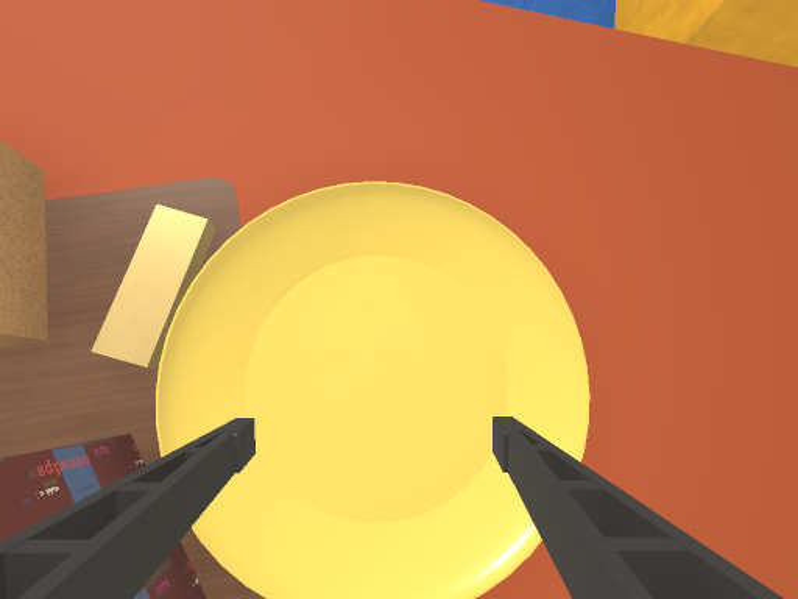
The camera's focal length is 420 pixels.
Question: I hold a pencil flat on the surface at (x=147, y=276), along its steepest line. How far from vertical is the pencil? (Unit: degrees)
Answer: 90 degrees

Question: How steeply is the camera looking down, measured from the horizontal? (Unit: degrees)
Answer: 77 degrees

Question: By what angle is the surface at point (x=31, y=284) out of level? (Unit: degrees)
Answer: 90 degrees

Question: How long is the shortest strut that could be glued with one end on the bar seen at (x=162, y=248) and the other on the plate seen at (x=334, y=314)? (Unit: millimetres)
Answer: 9 mm

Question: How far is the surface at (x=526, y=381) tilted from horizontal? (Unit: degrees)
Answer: 21 degrees

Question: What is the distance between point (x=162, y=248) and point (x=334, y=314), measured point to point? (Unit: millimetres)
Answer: 88 mm

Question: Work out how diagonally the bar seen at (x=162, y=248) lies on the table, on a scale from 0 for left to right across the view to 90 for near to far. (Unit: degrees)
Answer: 74 degrees

